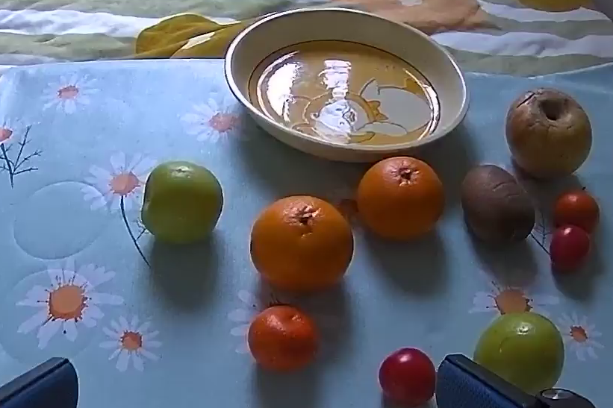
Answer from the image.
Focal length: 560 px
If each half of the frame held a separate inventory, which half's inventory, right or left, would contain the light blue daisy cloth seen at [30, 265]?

left

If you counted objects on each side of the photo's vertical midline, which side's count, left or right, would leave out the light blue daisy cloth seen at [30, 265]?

right

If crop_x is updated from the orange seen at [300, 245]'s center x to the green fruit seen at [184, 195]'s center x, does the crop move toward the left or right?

left

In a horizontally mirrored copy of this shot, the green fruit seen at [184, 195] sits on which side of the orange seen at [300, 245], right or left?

right

